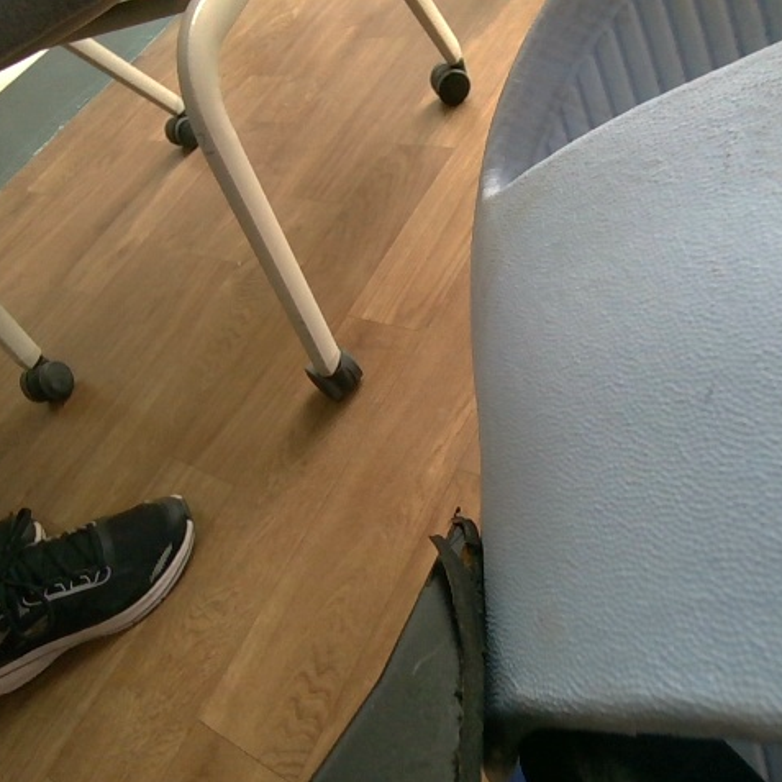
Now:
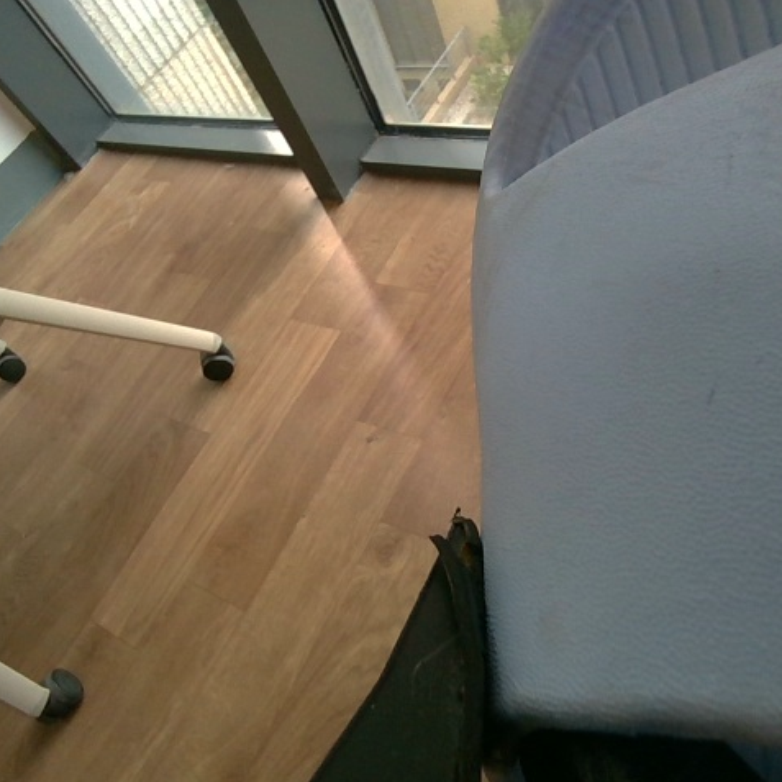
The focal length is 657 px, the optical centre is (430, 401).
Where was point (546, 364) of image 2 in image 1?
moved
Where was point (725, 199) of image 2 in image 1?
moved
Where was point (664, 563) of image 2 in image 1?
moved
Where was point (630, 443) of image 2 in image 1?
moved
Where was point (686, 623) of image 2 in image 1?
moved
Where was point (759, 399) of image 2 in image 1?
moved
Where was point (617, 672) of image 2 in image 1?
on the gripper
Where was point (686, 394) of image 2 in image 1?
moved
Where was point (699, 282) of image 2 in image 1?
moved
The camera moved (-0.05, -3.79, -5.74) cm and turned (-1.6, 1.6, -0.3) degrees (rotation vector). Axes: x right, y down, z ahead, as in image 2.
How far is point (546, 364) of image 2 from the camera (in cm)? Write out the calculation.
In image 1: it moved, so can't triangulate
Estimated depth: about 7.3 cm
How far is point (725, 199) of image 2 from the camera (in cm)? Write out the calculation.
In image 1: it moved, so can't triangulate
Estimated depth: about 6.8 cm
